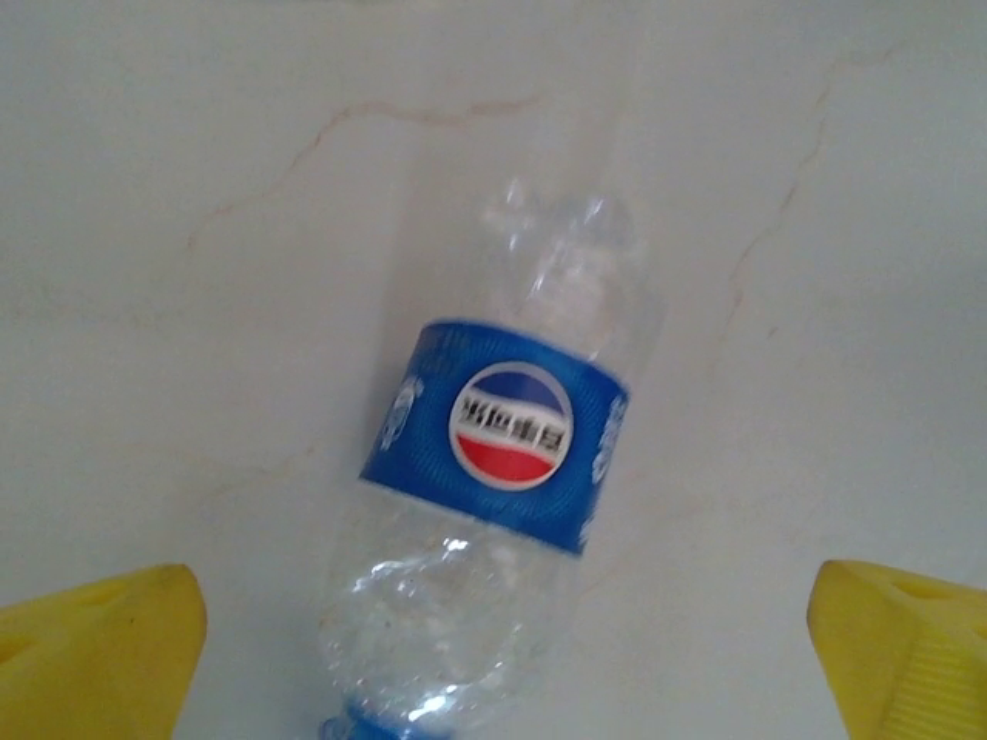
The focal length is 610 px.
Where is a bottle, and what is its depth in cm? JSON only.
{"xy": [460, 546], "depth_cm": 12.0}
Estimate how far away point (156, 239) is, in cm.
16.1
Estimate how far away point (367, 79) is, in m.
0.19
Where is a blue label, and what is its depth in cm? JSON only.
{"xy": [501, 424], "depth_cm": 12.7}
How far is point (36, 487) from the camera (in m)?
0.14
